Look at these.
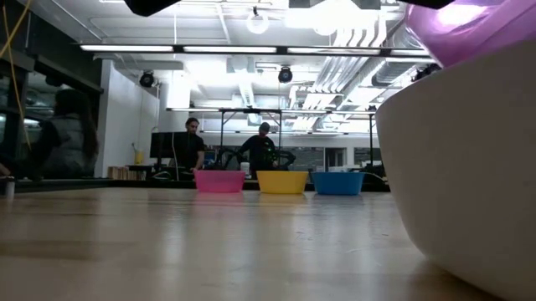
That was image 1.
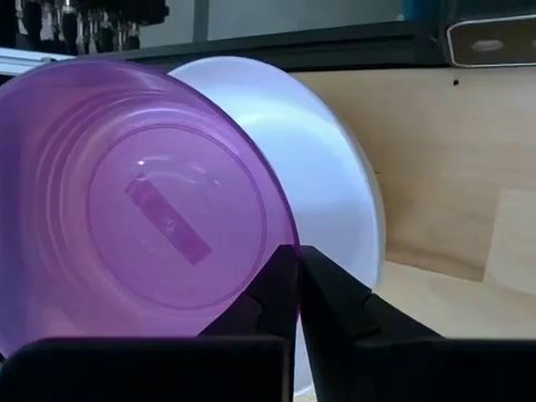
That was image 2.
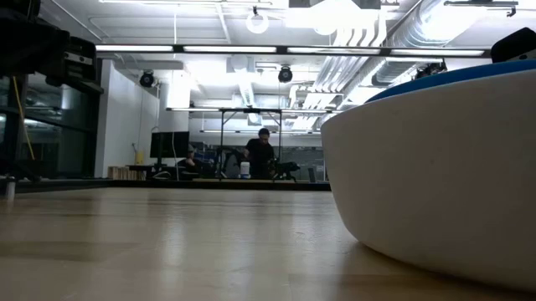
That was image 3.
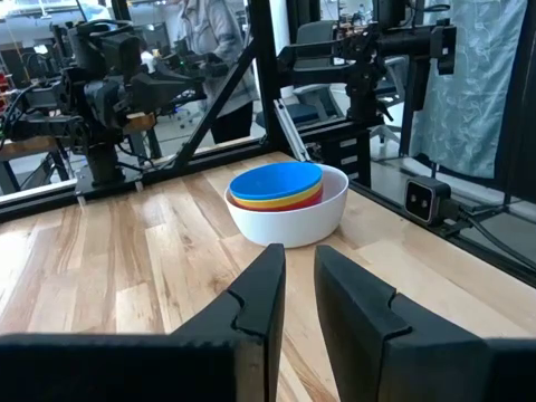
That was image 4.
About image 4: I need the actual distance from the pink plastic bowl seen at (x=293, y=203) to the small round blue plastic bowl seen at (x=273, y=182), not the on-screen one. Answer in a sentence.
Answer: The direct distance between the pink plastic bowl seen at (x=293, y=203) and the small round blue plastic bowl seen at (x=273, y=182) works out to 10.8 centimeters.
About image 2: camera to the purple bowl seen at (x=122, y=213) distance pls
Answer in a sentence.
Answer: The distance between the lens and the purple bowl seen at (x=122, y=213) is 14.1 centimeters.
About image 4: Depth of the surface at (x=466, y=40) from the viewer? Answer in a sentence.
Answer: The camera is separated from the surface at (x=466, y=40) by 210.9 centimeters.
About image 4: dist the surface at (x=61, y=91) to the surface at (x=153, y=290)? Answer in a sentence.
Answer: The actual distance between the surface at (x=61, y=91) and the surface at (x=153, y=290) is close to 43.5 centimeters.
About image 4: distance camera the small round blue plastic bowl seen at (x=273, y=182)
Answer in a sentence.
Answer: Seen from the camera, the small round blue plastic bowl seen at (x=273, y=182) lies at a depth of 52.0 centimeters.
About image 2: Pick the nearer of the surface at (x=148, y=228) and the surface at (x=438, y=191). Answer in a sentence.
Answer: Out of the surface at (x=148, y=228) and the surface at (x=438, y=191), closest to the camera is the surface at (x=148, y=228).
